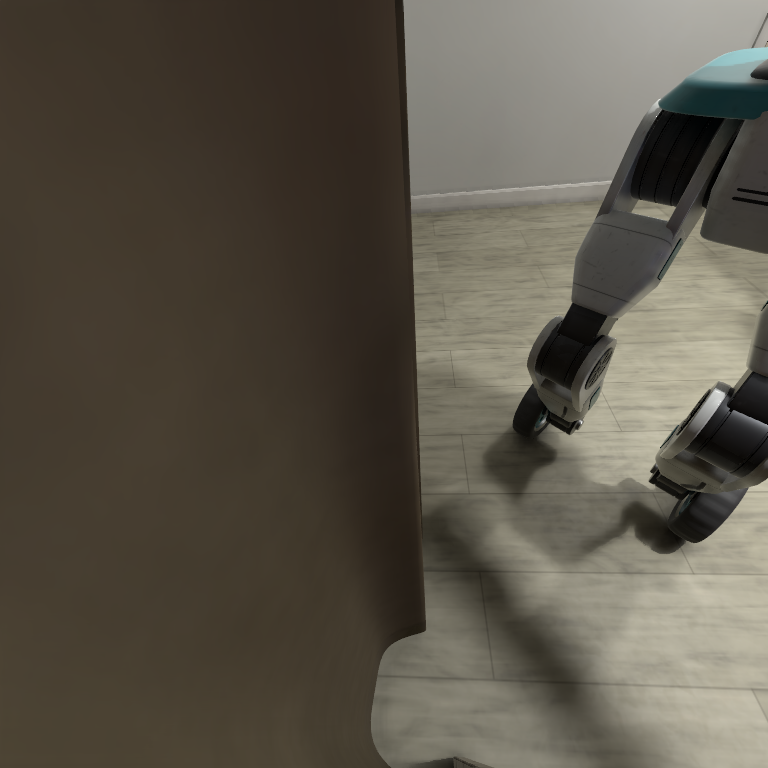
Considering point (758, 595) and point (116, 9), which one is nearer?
point (116, 9)

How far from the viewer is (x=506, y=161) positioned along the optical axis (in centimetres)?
204.7

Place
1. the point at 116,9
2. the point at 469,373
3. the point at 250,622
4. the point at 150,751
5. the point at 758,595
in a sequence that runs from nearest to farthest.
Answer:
the point at 116,9, the point at 150,751, the point at 250,622, the point at 758,595, the point at 469,373

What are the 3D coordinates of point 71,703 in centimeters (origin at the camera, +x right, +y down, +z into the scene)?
(-9.0, 9.2, 10.7)

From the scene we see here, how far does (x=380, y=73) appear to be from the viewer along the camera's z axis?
124 mm

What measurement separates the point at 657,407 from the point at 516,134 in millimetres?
1629

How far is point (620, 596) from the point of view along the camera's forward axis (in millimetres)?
779

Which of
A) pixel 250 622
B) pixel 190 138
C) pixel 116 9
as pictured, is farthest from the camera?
pixel 250 622

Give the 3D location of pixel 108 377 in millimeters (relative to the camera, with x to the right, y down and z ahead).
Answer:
(-77, -2, 104)

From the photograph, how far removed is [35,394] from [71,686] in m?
0.088

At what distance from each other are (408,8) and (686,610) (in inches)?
92.34

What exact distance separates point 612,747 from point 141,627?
86.4 centimetres

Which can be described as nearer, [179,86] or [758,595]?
[179,86]

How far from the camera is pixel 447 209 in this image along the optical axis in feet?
7.312

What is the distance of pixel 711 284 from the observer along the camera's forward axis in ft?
4.940

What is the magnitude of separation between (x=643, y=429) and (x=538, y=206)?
1625 millimetres

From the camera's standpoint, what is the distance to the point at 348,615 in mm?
406

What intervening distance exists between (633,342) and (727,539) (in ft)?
2.273

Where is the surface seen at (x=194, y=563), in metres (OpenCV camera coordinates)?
(-0.079, 0.075, 0.155)

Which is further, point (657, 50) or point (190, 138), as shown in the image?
point (657, 50)

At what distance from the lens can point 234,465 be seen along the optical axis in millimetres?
164

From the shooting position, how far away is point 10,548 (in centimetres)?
9.1

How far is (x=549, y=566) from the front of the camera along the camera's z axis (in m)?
0.830
